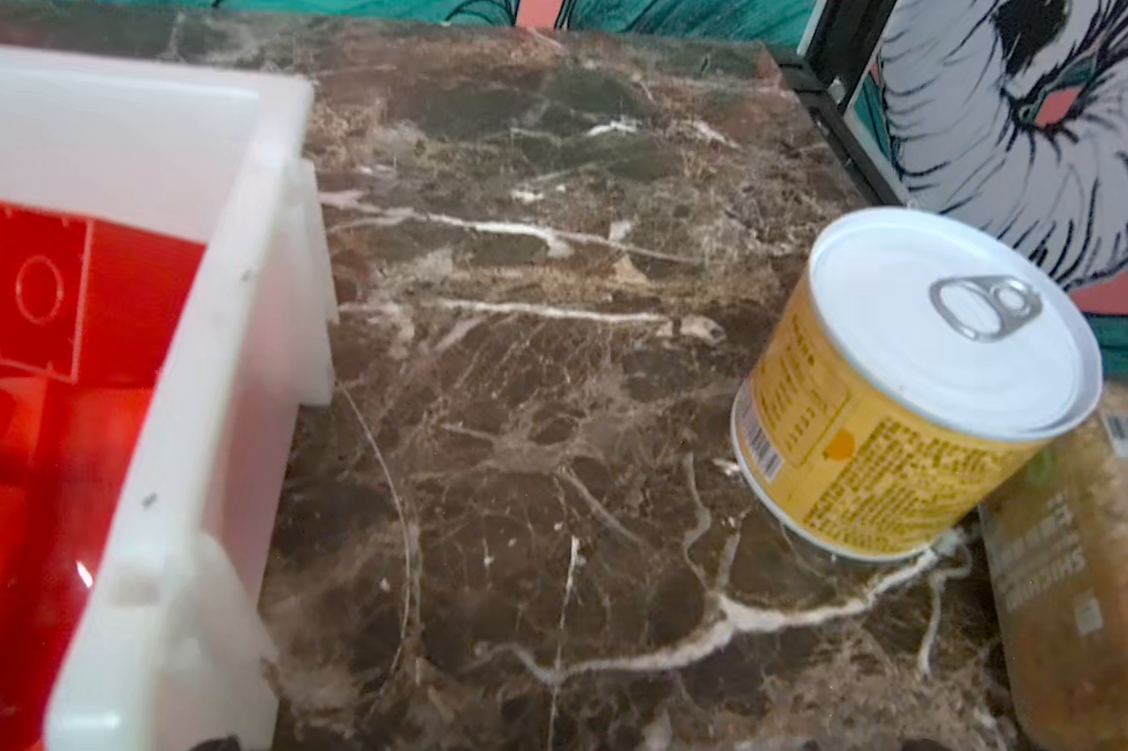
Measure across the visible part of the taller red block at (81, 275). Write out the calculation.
Actual size ≈ 3.2 cm
Opposite edges: (57, 378), (95, 218)
Apparent size = √((95 - 57)² + (378 - 218)²) = 164 px
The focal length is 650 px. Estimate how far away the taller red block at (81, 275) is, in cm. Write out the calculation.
Distance = focal length · actual size / apparent size = 650 · 3.2 / 164 = 12.7 cm
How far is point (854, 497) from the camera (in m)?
0.18
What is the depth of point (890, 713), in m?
0.17
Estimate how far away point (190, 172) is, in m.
0.16
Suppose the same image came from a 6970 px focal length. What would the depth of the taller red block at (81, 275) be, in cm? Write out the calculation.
Distance = focal length · actual size / apparent size = 6970 · 3.2 / 164 = 136.0 cm
